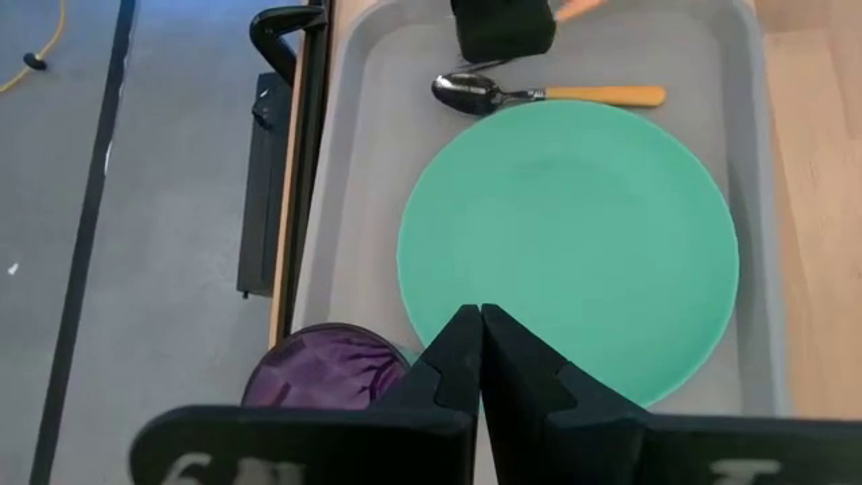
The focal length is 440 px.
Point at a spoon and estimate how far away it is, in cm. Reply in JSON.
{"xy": [468, 92], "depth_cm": 38.5}
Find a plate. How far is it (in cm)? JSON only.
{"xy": [567, 222], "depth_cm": 34.9}
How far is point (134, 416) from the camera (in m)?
1.332
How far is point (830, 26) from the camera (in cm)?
35.1
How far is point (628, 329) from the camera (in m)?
0.319
